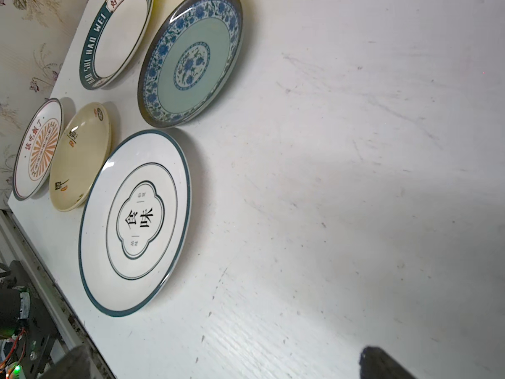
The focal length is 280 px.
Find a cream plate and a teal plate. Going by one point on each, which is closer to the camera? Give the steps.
Cream plate: pixel (85, 143), depth ≈ 42.8 cm
Teal plate: pixel (191, 57), depth ≈ 31.7 cm
Compare the depths: 31.7 < 42.8
Closer: teal plate
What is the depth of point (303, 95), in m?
0.221
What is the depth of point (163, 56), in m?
0.347
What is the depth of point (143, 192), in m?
0.309
